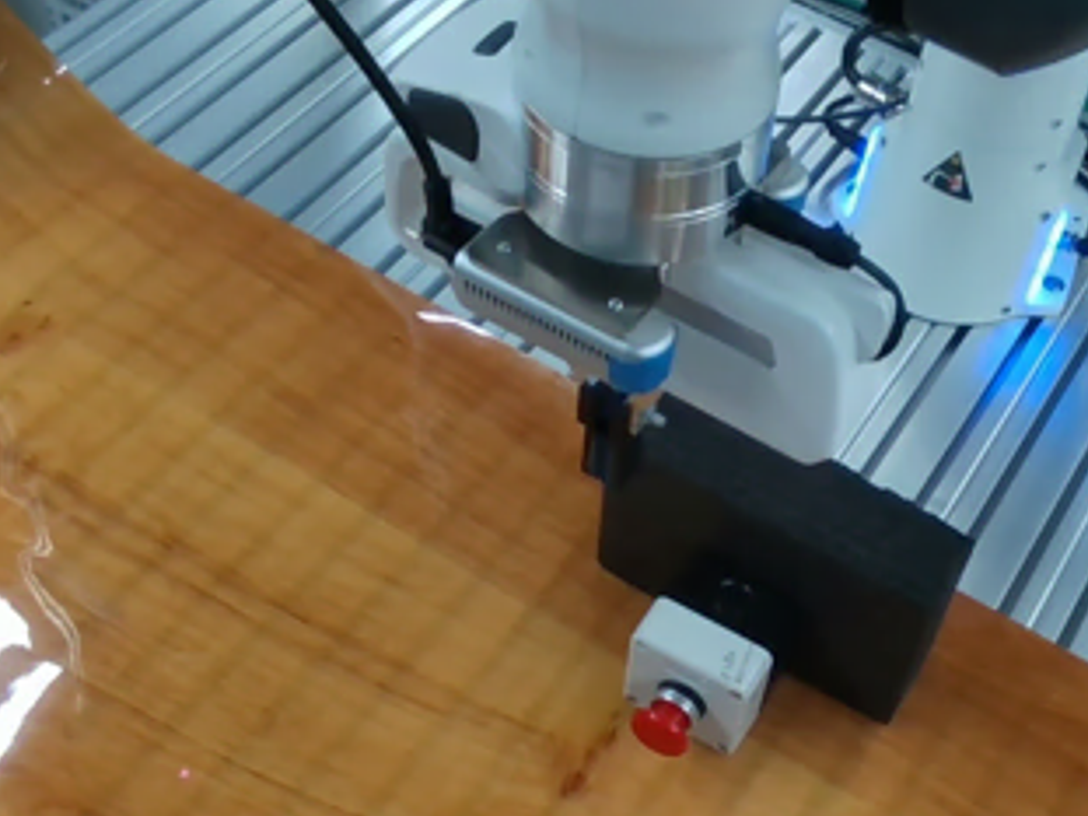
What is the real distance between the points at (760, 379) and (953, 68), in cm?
51.3
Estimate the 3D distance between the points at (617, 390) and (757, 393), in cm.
9.0
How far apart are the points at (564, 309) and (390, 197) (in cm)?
8.0
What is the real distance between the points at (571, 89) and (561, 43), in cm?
1.4
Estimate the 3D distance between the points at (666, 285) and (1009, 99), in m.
0.513
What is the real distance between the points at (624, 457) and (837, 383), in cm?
14.6
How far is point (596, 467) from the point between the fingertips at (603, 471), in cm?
1.5
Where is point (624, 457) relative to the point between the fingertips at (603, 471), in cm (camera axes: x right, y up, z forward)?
1.0, 0.5, -1.9
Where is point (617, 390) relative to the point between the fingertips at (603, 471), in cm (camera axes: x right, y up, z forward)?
0.9, 3.1, -4.7
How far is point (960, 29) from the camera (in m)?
0.496
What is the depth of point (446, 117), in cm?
53.3
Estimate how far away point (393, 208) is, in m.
0.604
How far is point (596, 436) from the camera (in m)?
0.655
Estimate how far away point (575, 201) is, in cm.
51.0
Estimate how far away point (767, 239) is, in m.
0.530
